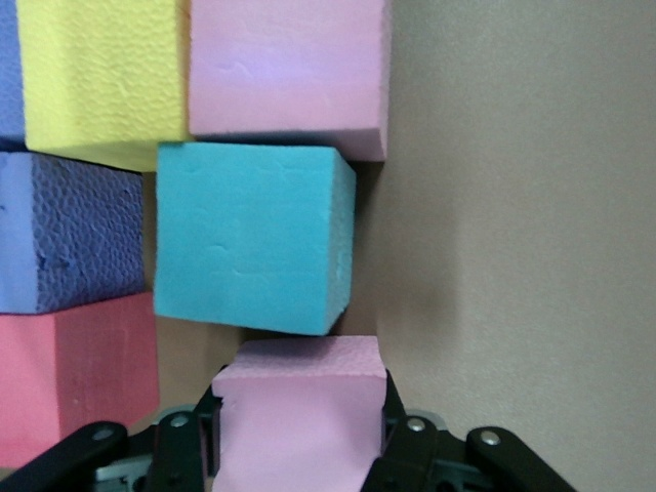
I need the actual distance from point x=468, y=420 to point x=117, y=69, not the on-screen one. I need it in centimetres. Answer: 19.3 cm
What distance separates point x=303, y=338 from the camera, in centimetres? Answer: 16.5 cm
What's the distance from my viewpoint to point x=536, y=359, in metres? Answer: 0.168 m
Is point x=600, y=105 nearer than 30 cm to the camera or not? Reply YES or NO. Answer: YES
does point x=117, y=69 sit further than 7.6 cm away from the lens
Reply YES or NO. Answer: YES
